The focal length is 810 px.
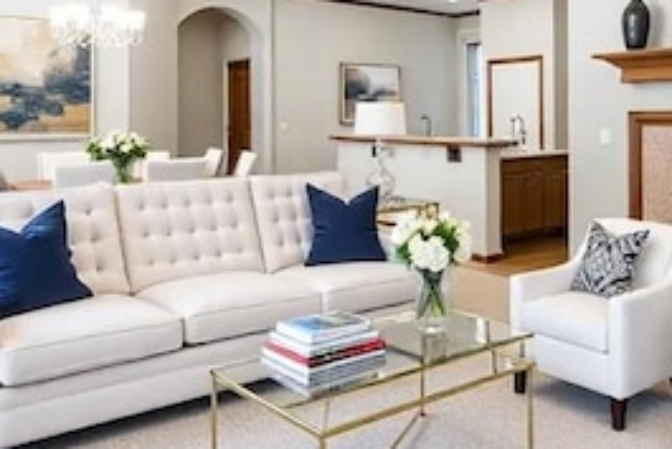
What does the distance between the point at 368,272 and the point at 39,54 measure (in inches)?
179

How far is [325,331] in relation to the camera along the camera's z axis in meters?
2.66

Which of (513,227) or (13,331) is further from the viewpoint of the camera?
(513,227)

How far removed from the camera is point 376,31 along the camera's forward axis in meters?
11.1

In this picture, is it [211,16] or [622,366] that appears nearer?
[622,366]

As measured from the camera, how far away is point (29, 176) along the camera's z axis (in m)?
7.41

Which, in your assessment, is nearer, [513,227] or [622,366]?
[622,366]

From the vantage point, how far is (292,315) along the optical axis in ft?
11.9

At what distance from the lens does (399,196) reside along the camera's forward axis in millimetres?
7508

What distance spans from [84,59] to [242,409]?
487cm

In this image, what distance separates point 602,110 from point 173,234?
2992mm

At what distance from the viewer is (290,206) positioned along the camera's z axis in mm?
4285

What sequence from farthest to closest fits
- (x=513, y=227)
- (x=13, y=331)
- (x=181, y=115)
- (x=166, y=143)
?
(x=181, y=115), (x=166, y=143), (x=513, y=227), (x=13, y=331)

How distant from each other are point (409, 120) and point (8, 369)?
29.8ft

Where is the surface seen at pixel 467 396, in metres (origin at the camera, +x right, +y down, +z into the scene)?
(0.59, 0.74, 3.68)

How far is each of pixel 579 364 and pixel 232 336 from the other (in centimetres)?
143

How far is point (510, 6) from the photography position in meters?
9.81

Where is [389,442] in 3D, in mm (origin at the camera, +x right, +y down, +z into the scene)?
(211, 801, 3202)

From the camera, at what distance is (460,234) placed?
3036mm

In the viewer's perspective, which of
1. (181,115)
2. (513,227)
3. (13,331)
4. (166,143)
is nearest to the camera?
(13,331)

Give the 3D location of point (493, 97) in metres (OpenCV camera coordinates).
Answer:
(2.01, -1.62, 10.11)

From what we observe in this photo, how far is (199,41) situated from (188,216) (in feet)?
25.7

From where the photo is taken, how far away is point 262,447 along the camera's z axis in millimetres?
3191
